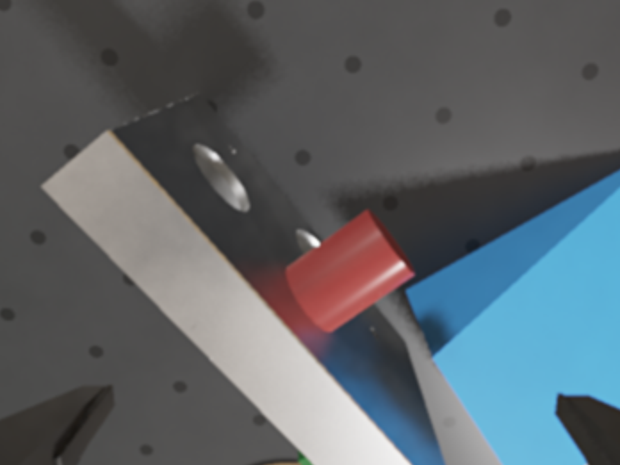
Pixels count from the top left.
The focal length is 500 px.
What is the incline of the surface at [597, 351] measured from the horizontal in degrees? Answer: 22
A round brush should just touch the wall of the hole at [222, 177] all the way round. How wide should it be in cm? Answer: 2.6
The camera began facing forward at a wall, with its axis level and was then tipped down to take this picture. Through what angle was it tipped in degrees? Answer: 69
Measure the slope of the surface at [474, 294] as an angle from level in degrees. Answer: 90
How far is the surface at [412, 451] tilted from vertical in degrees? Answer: 1
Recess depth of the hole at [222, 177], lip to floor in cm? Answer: 0.4
